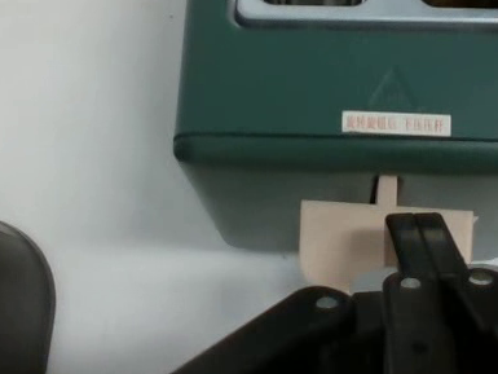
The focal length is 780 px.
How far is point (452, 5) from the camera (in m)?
0.277
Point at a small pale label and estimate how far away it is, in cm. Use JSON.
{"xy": [396, 123], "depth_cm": 22.0}
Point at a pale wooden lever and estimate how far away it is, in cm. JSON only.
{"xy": [344, 242], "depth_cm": 22.4}
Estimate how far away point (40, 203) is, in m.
0.378
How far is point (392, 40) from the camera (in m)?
0.227
